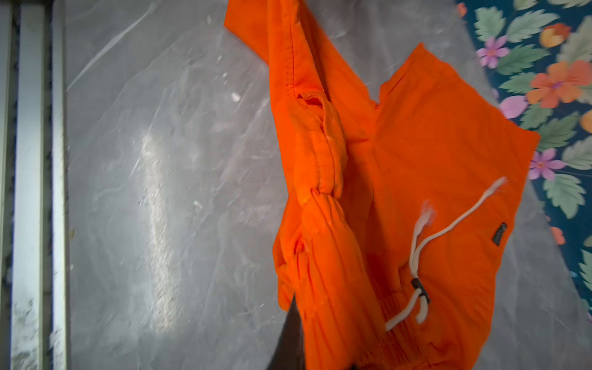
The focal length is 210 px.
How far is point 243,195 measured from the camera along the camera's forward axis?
27.0cm

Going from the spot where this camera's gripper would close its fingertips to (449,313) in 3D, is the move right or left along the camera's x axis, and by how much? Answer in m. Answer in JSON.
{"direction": "right", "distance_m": 0.171}

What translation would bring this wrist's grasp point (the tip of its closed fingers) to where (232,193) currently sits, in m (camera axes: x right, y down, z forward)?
(-0.099, -0.033, 0.172)

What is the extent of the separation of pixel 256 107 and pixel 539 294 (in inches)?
21.31

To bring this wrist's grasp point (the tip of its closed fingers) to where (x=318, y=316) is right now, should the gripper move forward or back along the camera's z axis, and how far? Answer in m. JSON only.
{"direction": "back", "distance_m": 0.022}

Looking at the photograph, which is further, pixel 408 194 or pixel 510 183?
pixel 510 183

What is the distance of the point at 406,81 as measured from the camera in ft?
1.193

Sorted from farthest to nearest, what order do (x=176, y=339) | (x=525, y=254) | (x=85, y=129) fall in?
(x=525, y=254), (x=85, y=129), (x=176, y=339)

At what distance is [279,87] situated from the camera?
9.51 inches

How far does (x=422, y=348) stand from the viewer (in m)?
0.234

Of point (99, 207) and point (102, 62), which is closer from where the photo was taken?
point (99, 207)

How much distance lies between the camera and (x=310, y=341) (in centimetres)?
6.8

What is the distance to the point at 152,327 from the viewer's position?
21.8 centimetres

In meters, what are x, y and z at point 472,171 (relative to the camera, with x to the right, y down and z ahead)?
(0.251, -0.010, 0.322)

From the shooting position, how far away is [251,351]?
0.764ft

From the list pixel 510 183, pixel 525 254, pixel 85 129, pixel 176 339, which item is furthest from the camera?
pixel 525 254

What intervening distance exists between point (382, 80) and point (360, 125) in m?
0.105

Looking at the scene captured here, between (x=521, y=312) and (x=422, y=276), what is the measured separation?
0.703 ft

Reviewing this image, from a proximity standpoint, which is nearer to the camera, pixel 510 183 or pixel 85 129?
pixel 85 129

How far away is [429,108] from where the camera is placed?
0.349m

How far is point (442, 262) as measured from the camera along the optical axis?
0.277 m

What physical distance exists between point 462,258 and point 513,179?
166 millimetres

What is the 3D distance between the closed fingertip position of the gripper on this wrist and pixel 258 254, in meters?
0.179

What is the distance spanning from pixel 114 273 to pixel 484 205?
47.9 centimetres

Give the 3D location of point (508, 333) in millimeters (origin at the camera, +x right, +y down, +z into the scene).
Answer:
(301, 221, 313)

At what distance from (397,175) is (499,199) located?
6.37 inches

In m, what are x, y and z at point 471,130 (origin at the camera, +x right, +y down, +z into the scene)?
(0.269, -0.075, 0.345)
